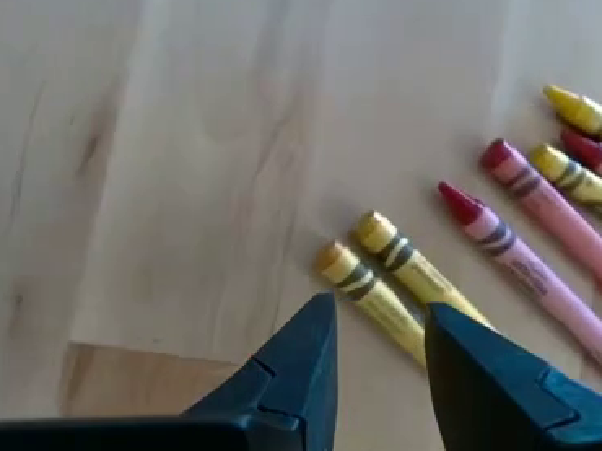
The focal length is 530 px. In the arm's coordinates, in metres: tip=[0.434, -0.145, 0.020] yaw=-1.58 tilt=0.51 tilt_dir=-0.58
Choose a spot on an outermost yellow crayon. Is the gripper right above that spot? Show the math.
Outermost yellow crayon: pixel (340, 267)
Going straight down, the gripper lands at: (359, 310)
Gap right in the image: about -0.005 m
Gap up in the image: about 0.011 m
Image right, in the arm's axes = (cos(yaw), sin(yaw)) = (cos(-1.58), sin(-1.58)) = (-0.009, -1.000)
Image up, in the arm's axes = (-sin(yaw), cos(yaw)) = (1.000, -0.009)
Move = gap right * image right + gap up * image up = -0.005 * (-0.009, -1.000) + 0.011 * (1.000, -0.009) = (0.011, 0.005) m
Goal = tip + move = (0.434, -0.145) + (0.011, 0.005) = (0.445, -0.140) m
Distance to move = sqrt(0.011^2 + 0.005^2) = 0.012 m
Lined up (within 0.02 m)? 0.012 < 0.02, so yes
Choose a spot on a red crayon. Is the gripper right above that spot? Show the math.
Red crayon: pixel (485, 228)
Going straight down, the gripper lands at: (359, 310)
Gap right in the image: about 0.034 m
Gap up in the image: about 0.021 m
Image right, in the arm's axes = (cos(yaw), sin(yaw)) = (cos(-1.58), sin(-1.58)) = (-0.009, -1.000)
Image up, in the arm's axes = (-sin(yaw), cos(yaw)) = (1.000, -0.009)
Move = gap right * image right + gap up * image up = 0.034 * (-0.009, -1.000) + 0.021 * (1.000, -0.009) = (0.021, -0.034) m
Goal = tip + move = (0.434, -0.145) + (0.021, -0.034) = (0.455, -0.179) m
Distance to move = sqrt(0.021^2 + (-0.034)^2) = 0.040 m
Lined up (within 0.02 m)? 0.040 >= 0.02, so no
